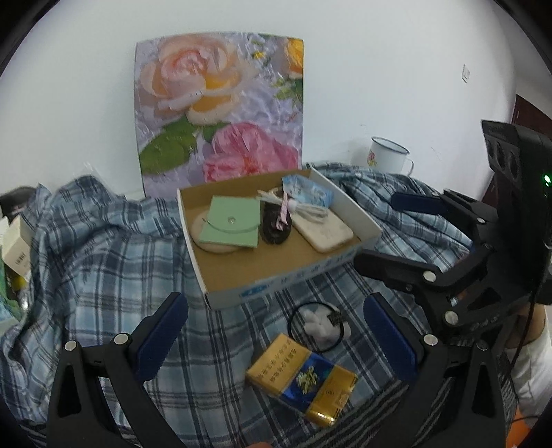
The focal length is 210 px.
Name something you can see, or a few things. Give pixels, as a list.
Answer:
- white plush hair tie (323, 322)

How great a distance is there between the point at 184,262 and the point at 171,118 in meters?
0.228

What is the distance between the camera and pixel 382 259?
4.31 inches

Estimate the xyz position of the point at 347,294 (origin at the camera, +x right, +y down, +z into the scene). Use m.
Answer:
(0.084, 0.083, 0.232)

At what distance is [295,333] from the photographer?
0.192m

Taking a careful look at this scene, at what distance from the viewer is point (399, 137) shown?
60.0cm

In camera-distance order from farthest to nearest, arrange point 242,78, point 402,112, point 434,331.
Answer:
point 402,112, point 242,78, point 434,331

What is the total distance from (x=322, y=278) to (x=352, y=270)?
0.046 meters

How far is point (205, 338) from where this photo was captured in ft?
0.575

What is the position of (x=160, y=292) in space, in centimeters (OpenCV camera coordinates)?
(-13.0, 7.5, 20.6)

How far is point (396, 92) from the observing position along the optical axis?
478 mm

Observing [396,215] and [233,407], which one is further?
[396,215]

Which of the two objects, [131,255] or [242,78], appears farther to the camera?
[242,78]

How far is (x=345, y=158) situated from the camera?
564 millimetres

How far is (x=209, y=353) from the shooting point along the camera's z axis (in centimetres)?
16.4

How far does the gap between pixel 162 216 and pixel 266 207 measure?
0.152 m

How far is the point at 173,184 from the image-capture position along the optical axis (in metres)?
0.330
